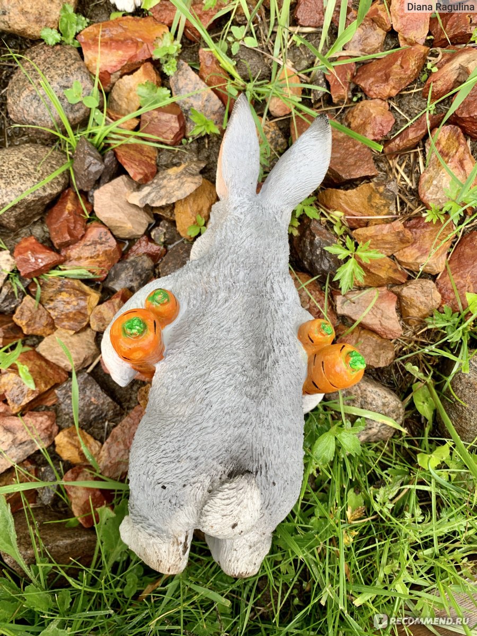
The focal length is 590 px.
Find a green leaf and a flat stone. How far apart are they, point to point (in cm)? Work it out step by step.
Green leaf: at (423, 401), depth ~ 51.9 cm
Flat stone: at (120, 45), depth ~ 49.6 cm
Difference in the image plane ~ 39.7 cm
Depth difference = 51.9 - 49.6 = 2.3 cm
Straight-line distance = sqrt(difference in the image plane**2 + depth difference**2) = sqrt(39.7**2 + 2.3**2) = 39.8 cm
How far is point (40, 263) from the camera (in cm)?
49.2
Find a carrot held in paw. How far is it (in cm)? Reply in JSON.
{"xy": [138, 340], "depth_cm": 36.5}
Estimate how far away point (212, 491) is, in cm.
34.6
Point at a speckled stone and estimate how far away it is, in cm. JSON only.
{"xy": [58, 80], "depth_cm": 49.4}
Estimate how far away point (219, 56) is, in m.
0.496
